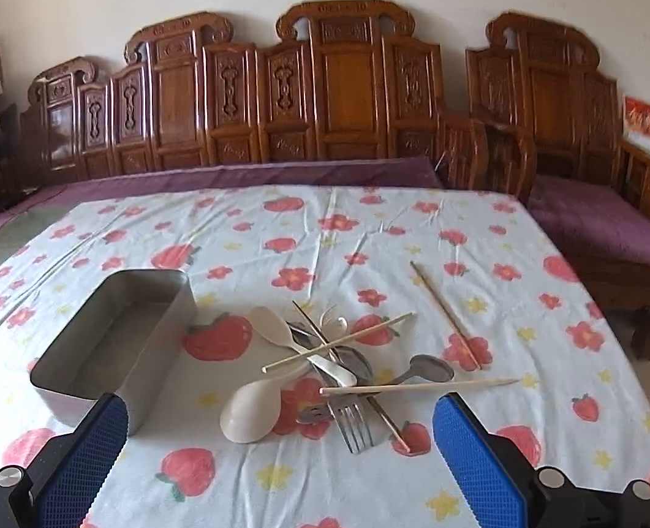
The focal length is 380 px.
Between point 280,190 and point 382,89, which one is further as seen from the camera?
point 382,89

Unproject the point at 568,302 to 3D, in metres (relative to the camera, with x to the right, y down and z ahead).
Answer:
(0.336, 0.045, 0.437)

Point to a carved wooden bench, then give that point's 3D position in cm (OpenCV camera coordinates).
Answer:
(332, 113), at (3.8, -56.6, 134.1)

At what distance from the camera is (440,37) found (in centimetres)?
122.4

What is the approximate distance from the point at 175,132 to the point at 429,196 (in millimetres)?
1153

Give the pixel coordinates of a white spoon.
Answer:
[252,410]

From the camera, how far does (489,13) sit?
3.738ft

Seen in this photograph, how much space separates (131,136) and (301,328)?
1480 millimetres

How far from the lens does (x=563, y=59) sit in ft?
3.66

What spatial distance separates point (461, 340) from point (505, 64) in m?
1.29

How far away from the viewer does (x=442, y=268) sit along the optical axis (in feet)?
1.69

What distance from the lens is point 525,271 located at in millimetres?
506

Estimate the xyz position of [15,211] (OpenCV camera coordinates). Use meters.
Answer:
(-1.373, -0.272, 1.268)

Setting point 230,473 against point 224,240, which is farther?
point 224,240

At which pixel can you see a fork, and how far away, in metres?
(353, 421), 0.306 metres

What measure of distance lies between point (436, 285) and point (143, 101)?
4.943 feet

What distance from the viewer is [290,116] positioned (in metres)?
1.36

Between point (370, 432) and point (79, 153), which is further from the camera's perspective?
point (79, 153)

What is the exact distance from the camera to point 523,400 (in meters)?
0.31

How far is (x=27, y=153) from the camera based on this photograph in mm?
1536
